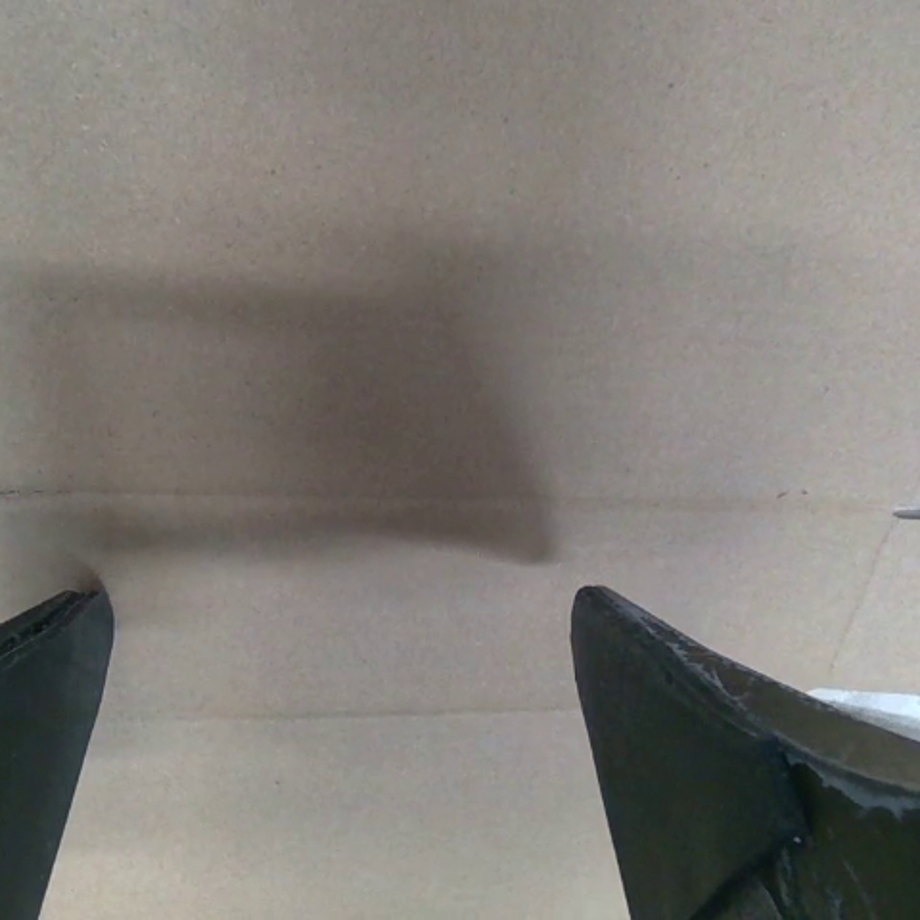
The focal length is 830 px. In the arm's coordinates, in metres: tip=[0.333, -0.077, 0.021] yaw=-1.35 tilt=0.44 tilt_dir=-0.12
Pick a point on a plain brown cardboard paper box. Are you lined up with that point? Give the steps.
Plain brown cardboard paper box: pixel (483, 288)
Going straight down, the gripper lands at: (331, 579)
Offset right in the picture ≈ 0.025 m
Offset up in the picture ≈ 0.055 m
Picture right, in the arm's axes = (cos(yaw), sin(yaw)) = (cos(-1.35), sin(-1.35)) = (0.219, -0.976)
Picture up, in the arm's axes = (-sin(yaw), cos(yaw)) = (0.976, 0.219)
Move = offset right * picture right + offset up * picture up = 0.025 * (0.219, -0.976) + 0.055 * (0.976, 0.219) = (0.059, -0.012) m
New position = tip + move = (0.333, -0.077) + (0.059, -0.012) = (0.392, -0.089) m
Length of the move = sqrt(0.059^2 + (-0.012)^2) = 0.060 m
Lined up (within 0.02 m)? 0.060 >= 0.02, so no
